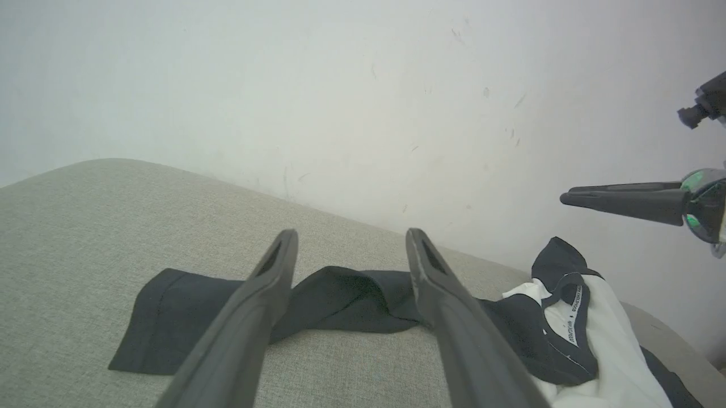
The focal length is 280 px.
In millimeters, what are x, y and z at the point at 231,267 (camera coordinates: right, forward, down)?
(-128, 277, 68)

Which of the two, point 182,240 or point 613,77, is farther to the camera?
point 613,77

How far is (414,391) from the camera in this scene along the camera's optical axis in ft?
0.718

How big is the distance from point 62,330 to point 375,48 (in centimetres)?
51.1

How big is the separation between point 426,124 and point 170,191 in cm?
42.8

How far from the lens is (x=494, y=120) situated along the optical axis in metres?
0.510

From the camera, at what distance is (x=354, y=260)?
0.347m

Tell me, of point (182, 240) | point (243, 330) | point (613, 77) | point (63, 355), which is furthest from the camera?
point (613, 77)

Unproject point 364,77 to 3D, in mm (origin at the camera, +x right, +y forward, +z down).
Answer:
(6, 495, -216)

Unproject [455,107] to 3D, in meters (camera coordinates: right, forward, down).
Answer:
(0.172, 0.506, -0.166)

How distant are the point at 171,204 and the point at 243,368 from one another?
14.08 inches

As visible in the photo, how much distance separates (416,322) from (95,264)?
298mm

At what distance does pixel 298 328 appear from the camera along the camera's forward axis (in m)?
0.226

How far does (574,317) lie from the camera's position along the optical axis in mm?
314

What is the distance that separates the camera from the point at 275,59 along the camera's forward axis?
19.39 inches

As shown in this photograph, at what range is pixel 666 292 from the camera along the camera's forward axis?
645mm

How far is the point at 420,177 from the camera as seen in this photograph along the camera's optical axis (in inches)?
22.40

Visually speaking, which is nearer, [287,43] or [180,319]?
[180,319]

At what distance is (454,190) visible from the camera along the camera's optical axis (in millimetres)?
575

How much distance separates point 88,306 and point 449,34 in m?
0.562

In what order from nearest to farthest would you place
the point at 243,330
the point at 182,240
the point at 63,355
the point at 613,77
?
the point at 243,330 < the point at 63,355 < the point at 182,240 < the point at 613,77

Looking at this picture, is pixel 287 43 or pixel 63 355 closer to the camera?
pixel 63 355

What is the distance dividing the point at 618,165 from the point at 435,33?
1.436 feet
